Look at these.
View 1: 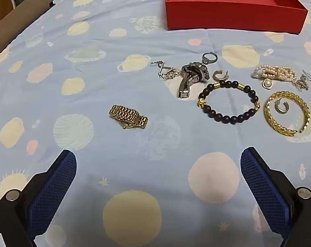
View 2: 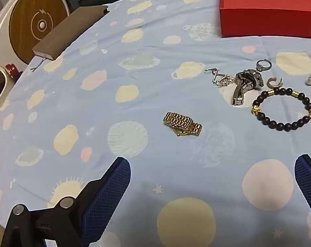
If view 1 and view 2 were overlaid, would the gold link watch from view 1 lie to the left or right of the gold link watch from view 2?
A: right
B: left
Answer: B
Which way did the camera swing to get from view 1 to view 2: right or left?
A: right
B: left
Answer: B
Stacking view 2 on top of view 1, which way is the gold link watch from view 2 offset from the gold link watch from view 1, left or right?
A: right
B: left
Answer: A
